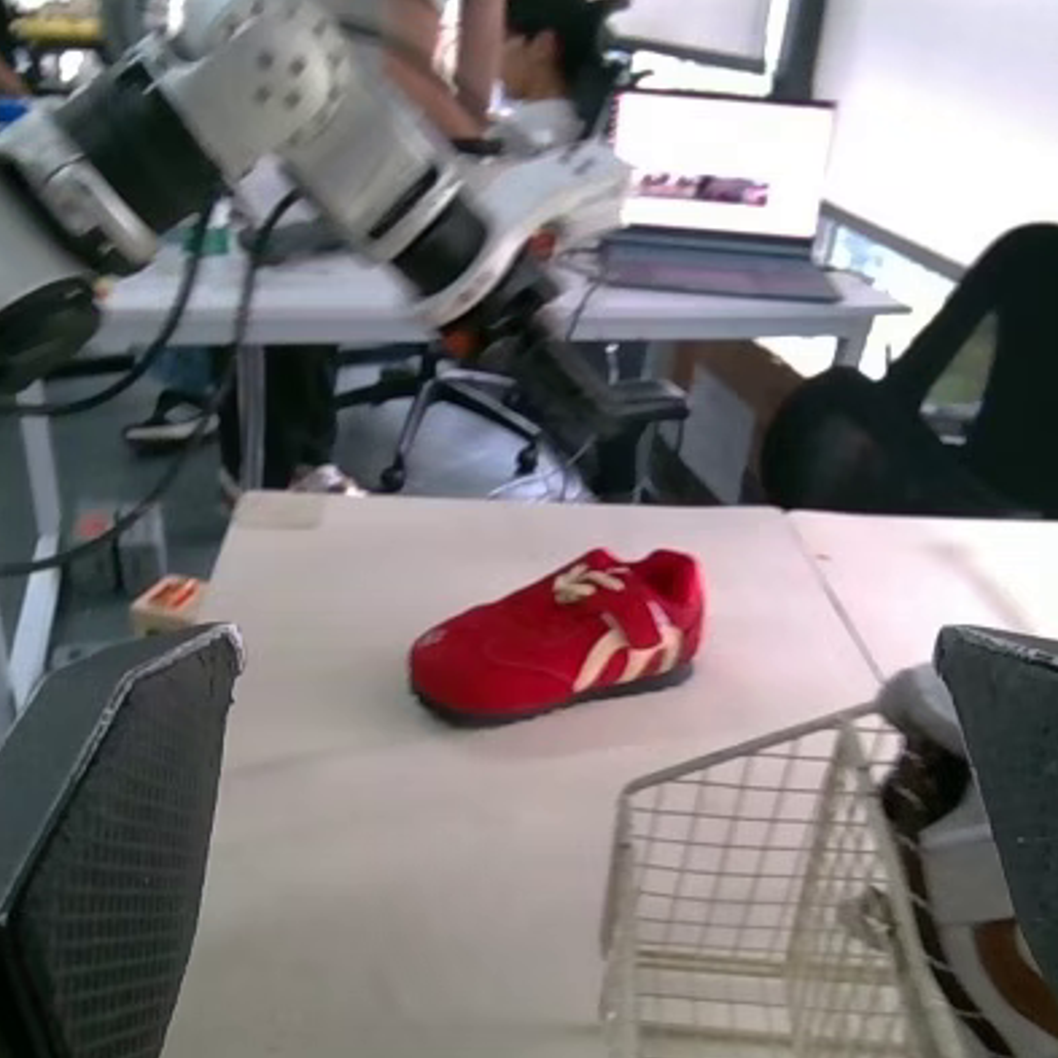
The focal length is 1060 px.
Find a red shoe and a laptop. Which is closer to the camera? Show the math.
Red shoe: pixel (609, 628), depth ≈ 53.8 cm
Laptop: pixel (728, 179), depth ≈ 154.3 cm
Depths: 53.8 < 154.3
Answer: red shoe
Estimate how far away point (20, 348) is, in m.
0.40
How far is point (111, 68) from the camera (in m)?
0.38
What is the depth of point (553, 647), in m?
0.53
